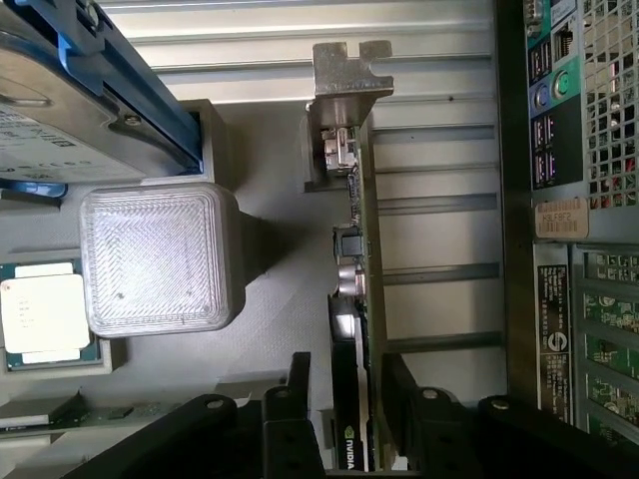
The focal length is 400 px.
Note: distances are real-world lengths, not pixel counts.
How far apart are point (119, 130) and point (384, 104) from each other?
0.471 ft

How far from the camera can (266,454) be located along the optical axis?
0.081m

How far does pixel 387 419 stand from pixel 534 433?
0.176ft

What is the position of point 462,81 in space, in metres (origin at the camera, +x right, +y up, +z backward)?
(0.080, 0.091, -0.220)

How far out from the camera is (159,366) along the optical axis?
0.693 ft

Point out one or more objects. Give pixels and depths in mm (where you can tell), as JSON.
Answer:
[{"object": "clear plastic block", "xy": [160, 258]}, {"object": "gpu", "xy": [352, 279], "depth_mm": 144}]

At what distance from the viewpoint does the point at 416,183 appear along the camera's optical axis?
22.0cm

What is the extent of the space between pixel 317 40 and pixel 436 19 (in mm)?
68

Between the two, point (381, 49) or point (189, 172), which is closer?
point (381, 49)

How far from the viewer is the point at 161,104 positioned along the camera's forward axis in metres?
0.131

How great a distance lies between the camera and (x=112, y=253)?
0.074 m

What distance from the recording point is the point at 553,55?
17.9cm

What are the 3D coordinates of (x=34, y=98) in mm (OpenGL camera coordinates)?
(-73, 37, -100)

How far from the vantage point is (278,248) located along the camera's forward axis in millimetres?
212

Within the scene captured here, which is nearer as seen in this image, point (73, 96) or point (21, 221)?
point (73, 96)

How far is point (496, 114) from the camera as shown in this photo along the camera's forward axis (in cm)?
20.3

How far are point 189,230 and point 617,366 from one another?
0.647 feet

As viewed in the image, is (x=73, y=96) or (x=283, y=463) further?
(x=73, y=96)
